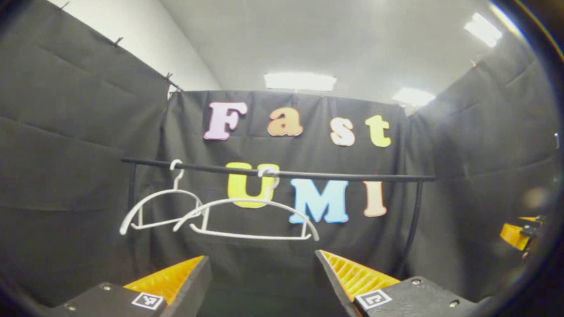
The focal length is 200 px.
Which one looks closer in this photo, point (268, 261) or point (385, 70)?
point (268, 261)

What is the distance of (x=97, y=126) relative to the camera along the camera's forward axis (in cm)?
70.7

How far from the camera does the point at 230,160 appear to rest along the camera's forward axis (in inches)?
48.28

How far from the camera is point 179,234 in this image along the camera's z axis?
1.013m

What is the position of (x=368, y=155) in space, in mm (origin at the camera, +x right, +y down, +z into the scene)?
(565, -20, 1212)

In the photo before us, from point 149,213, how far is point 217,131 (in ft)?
2.565

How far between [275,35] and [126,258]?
2991 mm

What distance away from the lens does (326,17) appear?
5.783 ft

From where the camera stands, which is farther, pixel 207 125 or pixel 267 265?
pixel 207 125

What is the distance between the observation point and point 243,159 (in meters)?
1.232

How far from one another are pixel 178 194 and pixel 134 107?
2.357 ft

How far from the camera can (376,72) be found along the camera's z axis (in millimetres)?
2678

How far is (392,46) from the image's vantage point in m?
2.024

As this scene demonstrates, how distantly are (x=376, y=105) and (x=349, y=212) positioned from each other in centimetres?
91.2

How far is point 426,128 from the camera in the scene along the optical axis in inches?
48.78

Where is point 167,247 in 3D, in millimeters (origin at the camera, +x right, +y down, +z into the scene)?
(-691, 640, 977)

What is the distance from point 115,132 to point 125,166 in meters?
0.240

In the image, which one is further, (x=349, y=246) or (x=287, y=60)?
(x=287, y=60)

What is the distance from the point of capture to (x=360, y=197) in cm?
110.2

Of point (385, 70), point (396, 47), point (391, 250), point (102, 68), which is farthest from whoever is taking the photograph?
point (385, 70)

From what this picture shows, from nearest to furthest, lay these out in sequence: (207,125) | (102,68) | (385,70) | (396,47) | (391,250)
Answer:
(102,68) < (391,250) < (207,125) < (396,47) < (385,70)

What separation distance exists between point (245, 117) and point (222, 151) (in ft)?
1.049

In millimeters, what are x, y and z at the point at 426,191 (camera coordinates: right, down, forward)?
(958, 246, 1045)
